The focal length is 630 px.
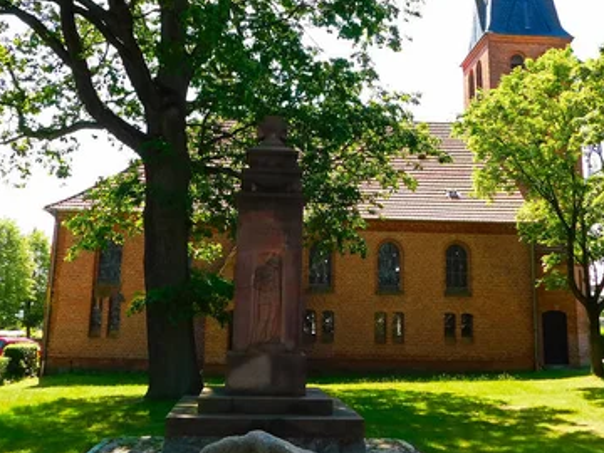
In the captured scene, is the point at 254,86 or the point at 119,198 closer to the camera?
the point at 254,86

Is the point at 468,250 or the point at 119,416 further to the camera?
the point at 468,250

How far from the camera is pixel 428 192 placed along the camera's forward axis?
28878 mm

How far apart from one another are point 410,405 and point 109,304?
1558 cm

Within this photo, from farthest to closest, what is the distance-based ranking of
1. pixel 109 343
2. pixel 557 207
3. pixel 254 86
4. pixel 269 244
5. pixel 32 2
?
pixel 109 343
pixel 557 207
pixel 32 2
pixel 254 86
pixel 269 244

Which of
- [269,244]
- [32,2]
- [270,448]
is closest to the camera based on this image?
[270,448]

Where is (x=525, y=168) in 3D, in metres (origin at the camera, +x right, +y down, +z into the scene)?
(7.60, -1.98, 21.37)

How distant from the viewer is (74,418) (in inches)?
509

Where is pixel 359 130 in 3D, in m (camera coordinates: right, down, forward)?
(1.29, -2.16, 13.99)

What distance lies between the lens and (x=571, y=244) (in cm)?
2162

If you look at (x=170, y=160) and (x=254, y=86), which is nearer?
(x=254, y=86)

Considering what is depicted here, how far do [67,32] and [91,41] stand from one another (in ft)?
13.2

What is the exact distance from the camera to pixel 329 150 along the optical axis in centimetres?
1418

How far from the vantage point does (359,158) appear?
1615 centimetres

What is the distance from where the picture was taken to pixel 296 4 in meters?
13.8

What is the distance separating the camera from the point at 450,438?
10959 millimetres

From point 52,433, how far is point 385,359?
17.4 meters

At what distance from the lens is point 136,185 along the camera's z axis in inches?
649

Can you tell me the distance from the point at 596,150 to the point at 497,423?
12.4 m

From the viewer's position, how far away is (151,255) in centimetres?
1463

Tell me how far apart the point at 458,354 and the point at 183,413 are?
68.4ft

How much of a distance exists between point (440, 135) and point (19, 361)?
21906mm

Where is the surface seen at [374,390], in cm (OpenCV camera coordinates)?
(220, 487, 1954)
